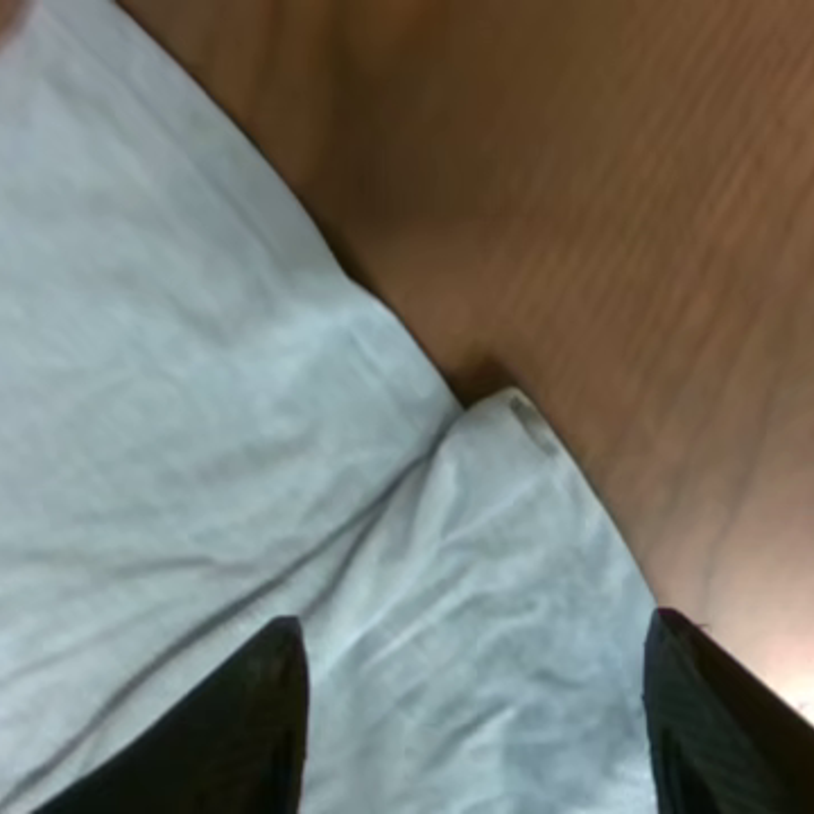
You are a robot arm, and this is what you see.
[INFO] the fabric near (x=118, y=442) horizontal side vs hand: left
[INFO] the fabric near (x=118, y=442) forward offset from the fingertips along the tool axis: 0.141 metres
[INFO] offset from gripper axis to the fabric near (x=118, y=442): 0.117 metres to the left, 0.040 metres down
